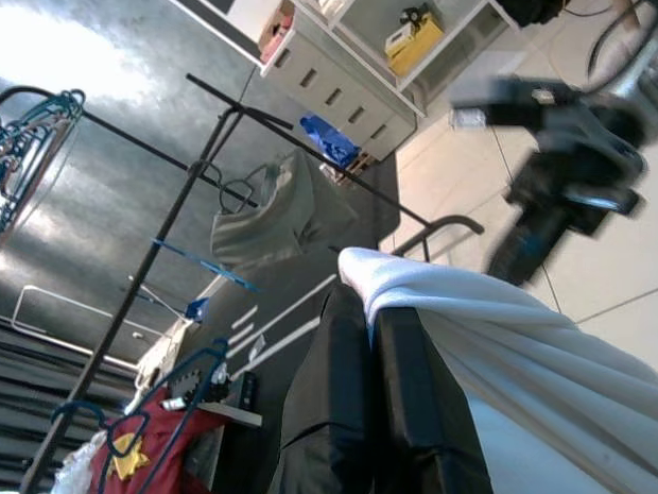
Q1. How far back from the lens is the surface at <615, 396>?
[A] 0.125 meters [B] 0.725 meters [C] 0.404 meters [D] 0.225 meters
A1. A

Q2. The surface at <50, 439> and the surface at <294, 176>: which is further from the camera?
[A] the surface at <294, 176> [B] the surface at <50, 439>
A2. A

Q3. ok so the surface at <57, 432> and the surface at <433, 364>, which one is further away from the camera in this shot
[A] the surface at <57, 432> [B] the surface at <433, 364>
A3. A

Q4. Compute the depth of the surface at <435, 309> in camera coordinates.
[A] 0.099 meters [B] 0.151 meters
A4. A

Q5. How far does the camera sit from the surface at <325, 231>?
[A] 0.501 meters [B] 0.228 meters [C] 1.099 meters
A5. C

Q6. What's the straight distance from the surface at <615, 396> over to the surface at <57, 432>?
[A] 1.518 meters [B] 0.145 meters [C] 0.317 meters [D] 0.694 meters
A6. D

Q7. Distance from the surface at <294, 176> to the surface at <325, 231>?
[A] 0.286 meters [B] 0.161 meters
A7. B

